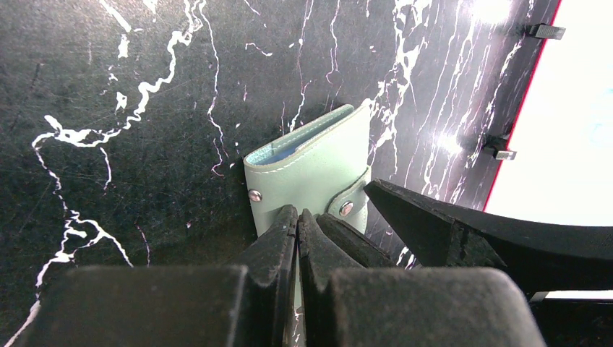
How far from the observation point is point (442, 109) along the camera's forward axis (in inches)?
10.77

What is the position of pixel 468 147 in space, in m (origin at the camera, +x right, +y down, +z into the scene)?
(0.205, -0.036, 0.378)

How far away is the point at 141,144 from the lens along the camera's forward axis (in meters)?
0.099

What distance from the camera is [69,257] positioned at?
3.78 inches

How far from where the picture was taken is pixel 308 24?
0.427 feet

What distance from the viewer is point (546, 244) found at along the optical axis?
0.377 feet

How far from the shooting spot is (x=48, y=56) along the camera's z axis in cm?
7.5

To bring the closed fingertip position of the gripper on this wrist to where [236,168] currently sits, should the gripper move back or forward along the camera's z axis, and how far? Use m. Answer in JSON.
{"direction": "back", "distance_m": 0.018}

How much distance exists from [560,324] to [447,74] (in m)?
0.200

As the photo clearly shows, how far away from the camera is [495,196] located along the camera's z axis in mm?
459

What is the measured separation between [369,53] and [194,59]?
0.102 meters

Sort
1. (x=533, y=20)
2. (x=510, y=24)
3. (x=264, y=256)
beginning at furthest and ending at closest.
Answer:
(x=533, y=20), (x=510, y=24), (x=264, y=256)

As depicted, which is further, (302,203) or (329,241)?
(302,203)

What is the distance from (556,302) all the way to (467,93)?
9.26 inches

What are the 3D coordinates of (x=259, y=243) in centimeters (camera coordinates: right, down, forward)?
(-1.3, 2.1, 9.8)

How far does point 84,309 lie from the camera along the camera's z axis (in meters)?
0.031

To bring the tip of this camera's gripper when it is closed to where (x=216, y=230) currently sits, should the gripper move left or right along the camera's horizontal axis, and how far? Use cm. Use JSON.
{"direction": "left", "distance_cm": 3.4}

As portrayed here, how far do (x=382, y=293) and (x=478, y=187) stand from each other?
0.567 meters

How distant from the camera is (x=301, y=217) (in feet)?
0.430

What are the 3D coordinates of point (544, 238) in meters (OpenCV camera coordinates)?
(0.094, 0.024, 0.118)

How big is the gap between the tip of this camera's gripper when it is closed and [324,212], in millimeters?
27

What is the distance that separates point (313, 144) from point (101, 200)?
8.6cm

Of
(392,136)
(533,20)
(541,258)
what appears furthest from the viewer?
(533,20)

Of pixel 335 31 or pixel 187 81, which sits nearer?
pixel 187 81

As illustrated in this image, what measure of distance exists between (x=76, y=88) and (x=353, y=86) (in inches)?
4.93

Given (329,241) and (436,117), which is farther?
(436,117)

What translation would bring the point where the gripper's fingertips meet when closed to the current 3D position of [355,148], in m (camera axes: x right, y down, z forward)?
(0.032, -0.033, 0.024)
